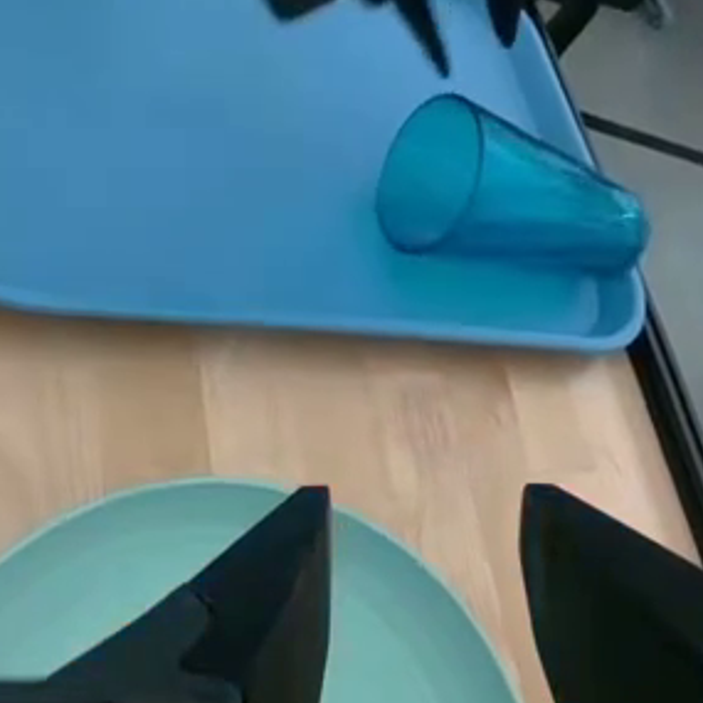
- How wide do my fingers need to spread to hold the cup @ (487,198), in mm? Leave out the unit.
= 73
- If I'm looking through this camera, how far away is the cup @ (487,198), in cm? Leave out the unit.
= 42.9
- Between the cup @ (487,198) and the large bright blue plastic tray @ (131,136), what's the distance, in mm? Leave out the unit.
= 187
